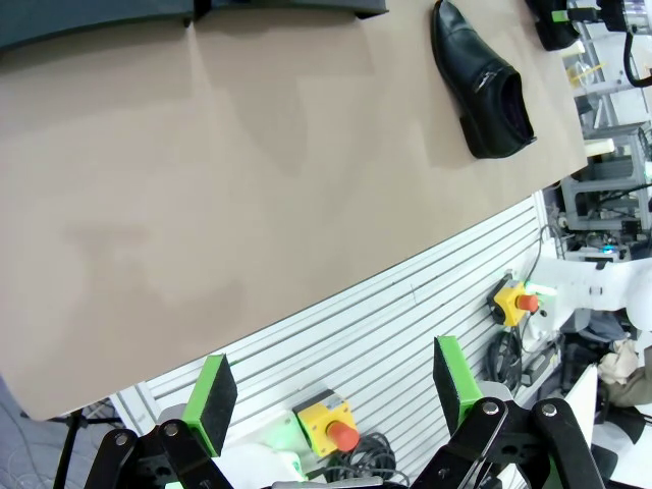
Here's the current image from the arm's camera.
camera distance: the point at x=216, y=327 less than the point at x=507, y=348? Write 1 for yes and 0 for no.
1

How far from the point at x=216, y=327 is the point at x=206, y=348 (inches)? Answer in a sentence.
My estimate is 1.0 inches.

From where the camera stands, is the point at x=166, y=98 or the point at x=593, y=220 closer? Tell me briefly.
The point at x=166, y=98, I think.

Is it the point at x=206, y=348 or the point at x=400, y=145 that's closer to the camera? Answer in a sentence.
It looks like the point at x=206, y=348 is nearer.

